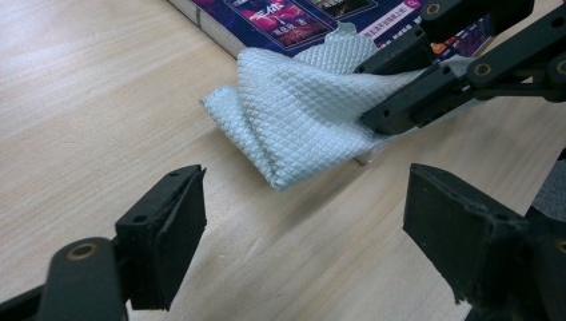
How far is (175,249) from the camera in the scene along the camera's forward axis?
7.0 cm

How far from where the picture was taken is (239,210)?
128mm

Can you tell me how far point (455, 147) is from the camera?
16.1cm

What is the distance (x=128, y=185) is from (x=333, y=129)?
0.305ft

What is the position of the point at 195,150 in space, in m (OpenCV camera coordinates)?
(-0.042, -0.005, 0.140)

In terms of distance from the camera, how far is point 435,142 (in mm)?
161

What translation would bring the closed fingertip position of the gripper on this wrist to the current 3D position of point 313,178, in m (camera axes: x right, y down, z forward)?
(0.005, 0.002, 0.028)

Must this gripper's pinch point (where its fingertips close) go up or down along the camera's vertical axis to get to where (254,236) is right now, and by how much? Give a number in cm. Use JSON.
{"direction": "down", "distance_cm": 2.6}

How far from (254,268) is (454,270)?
0.240 feet

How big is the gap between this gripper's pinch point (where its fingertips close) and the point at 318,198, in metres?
0.027

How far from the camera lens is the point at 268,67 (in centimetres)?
11.7

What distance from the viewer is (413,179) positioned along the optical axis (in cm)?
8.4

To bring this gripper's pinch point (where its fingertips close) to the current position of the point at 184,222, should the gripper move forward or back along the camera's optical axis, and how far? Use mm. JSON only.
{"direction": "back", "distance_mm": 36}

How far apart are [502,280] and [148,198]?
8.1 cm

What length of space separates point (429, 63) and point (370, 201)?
0.069 meters

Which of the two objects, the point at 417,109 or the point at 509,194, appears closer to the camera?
the point at 417,109

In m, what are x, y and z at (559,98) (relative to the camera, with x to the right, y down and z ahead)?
(0.096, -0.021, 0.099)

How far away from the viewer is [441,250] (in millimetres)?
73

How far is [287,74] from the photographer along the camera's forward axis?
114 millimetres

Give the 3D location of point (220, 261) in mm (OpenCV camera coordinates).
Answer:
(-24, 41, 116)

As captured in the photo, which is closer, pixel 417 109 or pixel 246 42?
pixel 417 109

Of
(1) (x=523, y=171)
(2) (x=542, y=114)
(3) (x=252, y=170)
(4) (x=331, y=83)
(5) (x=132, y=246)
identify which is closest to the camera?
(5) (x=132, y=246)

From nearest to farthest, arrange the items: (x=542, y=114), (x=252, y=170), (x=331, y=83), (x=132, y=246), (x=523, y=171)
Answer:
(x=132, y=246), (x=331, y=83), (x=252, y=170), (x=523, y=171), (x=542, y=114)

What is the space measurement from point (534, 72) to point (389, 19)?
11.7 centimetres

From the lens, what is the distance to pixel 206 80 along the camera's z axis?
162 millimetres

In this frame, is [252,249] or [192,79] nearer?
[252,249]

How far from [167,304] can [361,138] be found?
0.098 m
